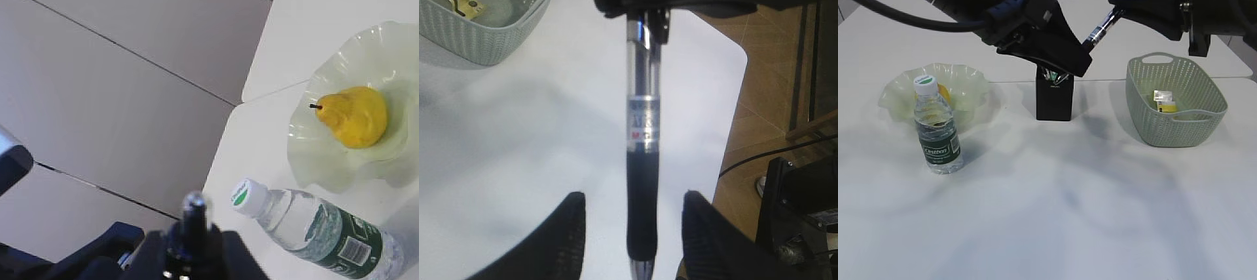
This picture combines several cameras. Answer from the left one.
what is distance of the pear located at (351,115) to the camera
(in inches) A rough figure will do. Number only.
20
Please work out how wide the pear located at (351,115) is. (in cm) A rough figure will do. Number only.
7
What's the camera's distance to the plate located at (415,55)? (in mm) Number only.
515
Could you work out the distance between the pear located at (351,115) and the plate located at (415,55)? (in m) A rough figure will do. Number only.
0.10
